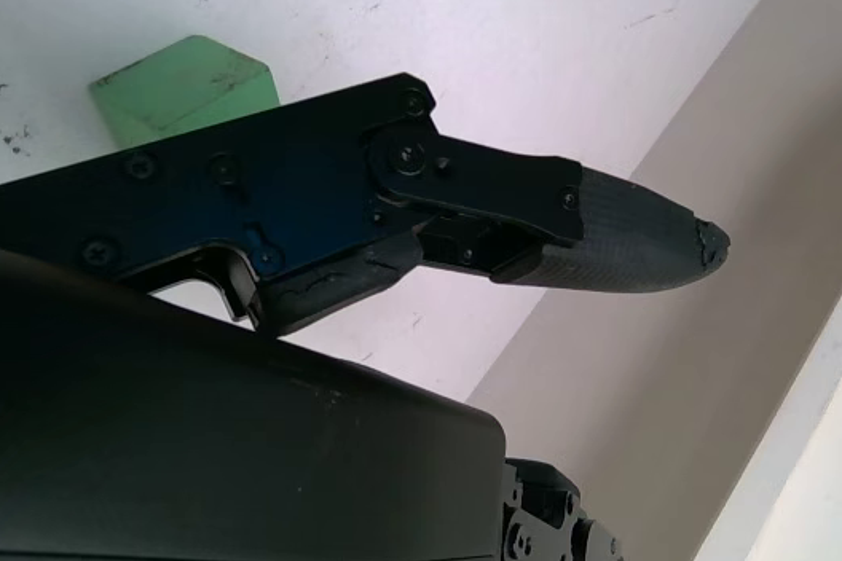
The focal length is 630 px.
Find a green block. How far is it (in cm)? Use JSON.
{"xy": [192, 86], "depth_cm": 21.9}
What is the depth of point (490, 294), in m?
0.59
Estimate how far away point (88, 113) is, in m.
0.23
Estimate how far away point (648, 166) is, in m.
0.84
